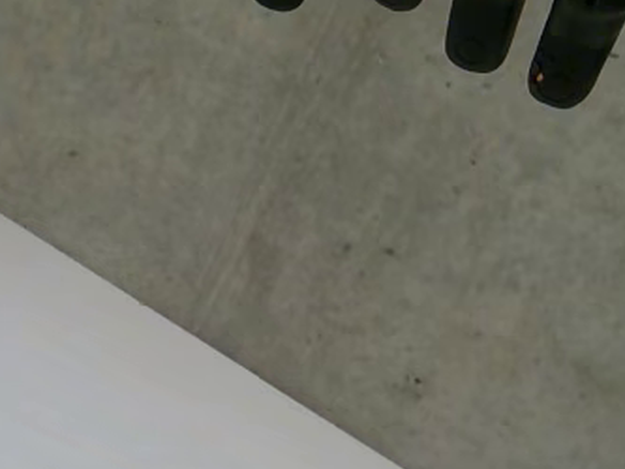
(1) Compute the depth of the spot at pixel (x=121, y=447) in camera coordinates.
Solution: It's about 47 centimetres away.
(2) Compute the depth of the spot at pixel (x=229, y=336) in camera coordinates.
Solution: It's about 72 centimetres away.
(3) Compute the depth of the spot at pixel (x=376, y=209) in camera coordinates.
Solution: It's about 67 centimetres away.
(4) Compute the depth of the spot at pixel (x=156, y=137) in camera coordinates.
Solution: It's about 74 centimetres away.
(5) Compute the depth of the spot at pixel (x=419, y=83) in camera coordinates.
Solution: It's about 66 centimetres away.
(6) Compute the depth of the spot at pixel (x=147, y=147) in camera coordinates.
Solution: It's about 74 centimetres away.
